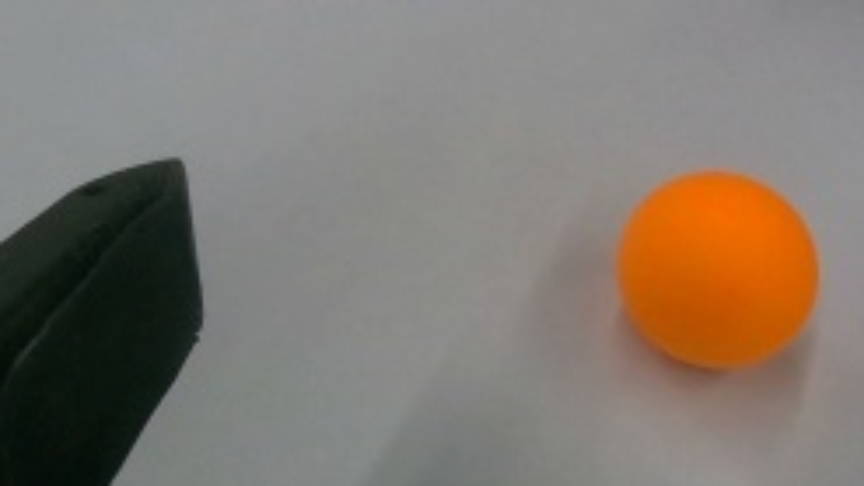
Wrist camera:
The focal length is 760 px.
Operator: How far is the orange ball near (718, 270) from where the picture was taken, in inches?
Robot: It's about 5.7 inches away.
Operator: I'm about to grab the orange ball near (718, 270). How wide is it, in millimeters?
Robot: Around 38 millimeters across.
